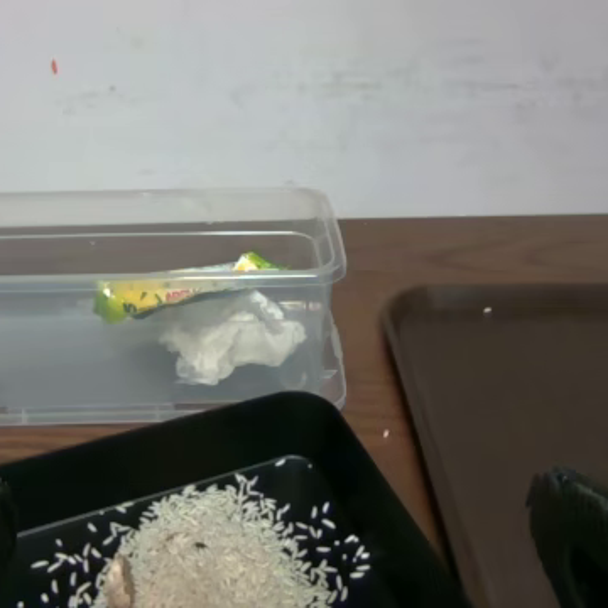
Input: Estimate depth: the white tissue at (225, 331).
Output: 337 millimeters.
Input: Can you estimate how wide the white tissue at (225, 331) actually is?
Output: 76 millimeters.
